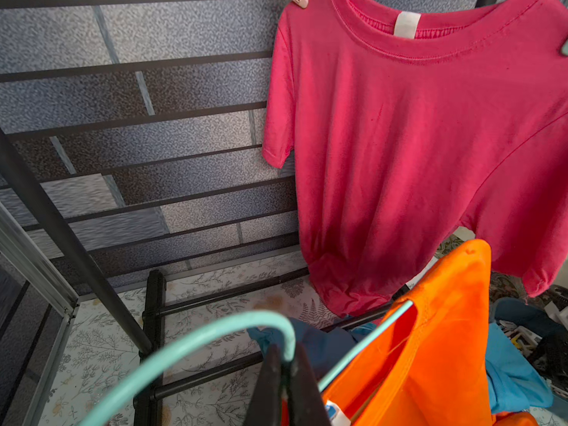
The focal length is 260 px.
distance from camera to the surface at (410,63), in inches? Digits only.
12.6
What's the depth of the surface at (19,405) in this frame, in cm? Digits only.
50.0
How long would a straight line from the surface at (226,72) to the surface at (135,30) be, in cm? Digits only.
14.8
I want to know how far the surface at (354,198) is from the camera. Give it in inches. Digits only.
18.9
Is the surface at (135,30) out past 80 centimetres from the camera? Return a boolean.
False
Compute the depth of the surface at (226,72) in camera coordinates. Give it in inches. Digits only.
18.5
